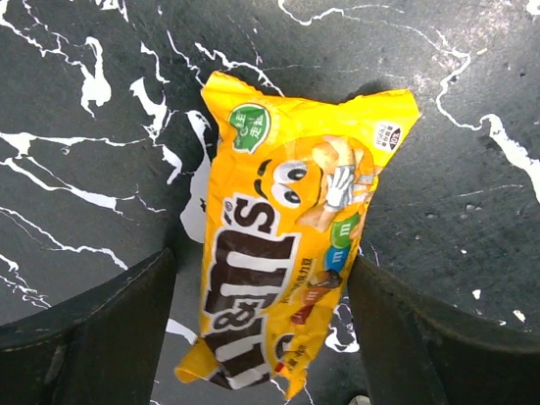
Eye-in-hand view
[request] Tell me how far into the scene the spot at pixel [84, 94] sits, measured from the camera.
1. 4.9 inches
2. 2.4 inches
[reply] 1
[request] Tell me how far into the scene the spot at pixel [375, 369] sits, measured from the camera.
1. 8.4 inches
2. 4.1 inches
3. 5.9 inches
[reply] 2
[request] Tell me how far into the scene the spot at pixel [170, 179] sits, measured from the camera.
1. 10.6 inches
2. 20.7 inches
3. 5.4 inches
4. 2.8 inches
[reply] 3
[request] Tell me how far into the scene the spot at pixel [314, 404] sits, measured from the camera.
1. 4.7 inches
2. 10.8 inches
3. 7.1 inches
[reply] 3
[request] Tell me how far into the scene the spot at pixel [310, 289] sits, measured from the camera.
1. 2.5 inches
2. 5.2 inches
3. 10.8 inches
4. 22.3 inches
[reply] 2
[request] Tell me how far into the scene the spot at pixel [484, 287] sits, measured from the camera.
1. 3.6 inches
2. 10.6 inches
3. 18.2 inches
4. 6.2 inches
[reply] 4
